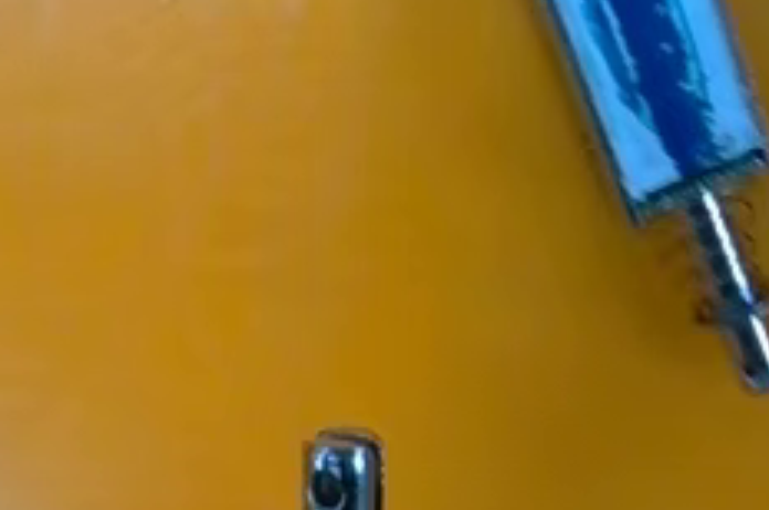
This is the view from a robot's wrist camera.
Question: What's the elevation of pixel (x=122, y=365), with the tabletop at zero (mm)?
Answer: 0 mm.

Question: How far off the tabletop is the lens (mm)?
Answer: 138 mm.

